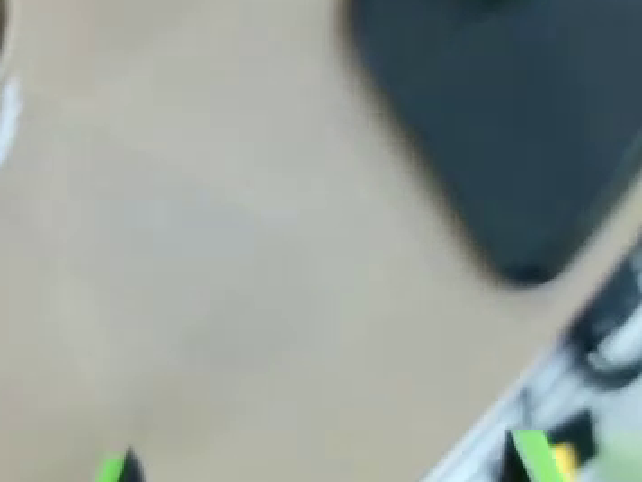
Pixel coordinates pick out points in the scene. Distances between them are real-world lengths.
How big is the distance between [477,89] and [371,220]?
12.7cm

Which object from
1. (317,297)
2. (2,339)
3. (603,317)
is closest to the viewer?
(2,339)

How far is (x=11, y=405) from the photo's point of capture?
1.049ft

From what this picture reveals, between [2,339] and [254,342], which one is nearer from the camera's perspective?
[2,339]

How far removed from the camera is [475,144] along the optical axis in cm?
44.6

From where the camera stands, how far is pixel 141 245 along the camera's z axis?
353 mm

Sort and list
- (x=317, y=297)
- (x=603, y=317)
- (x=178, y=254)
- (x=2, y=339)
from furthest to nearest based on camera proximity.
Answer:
1. (x=603, y=317)
2. (x=317, y=297)
3. (x=178, y=254)
4. (x=2, y=339)

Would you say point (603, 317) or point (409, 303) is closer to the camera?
point (409, 303)

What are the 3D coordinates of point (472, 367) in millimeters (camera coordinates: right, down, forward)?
(107, 89, 450)

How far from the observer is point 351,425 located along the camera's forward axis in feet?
1.342

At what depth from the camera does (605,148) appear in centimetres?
50.7

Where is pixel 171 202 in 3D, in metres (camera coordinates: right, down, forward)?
(-0.083, -0.022, 0.361)

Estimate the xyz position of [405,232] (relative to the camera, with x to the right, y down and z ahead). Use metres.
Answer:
(0.055, -0.005, 0.427)

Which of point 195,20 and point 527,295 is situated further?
point 527,295

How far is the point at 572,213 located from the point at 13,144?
1.311 ft

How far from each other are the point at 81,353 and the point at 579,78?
1.378ft

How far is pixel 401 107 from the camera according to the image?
0.417 m

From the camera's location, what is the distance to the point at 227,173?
0.375 m

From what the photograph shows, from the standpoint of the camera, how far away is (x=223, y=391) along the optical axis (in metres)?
0.373

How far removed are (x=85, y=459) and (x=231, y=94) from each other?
0.741ft

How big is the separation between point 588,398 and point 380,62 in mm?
499

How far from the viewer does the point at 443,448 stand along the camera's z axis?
0.440 metres

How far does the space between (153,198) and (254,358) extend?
0.110 metres
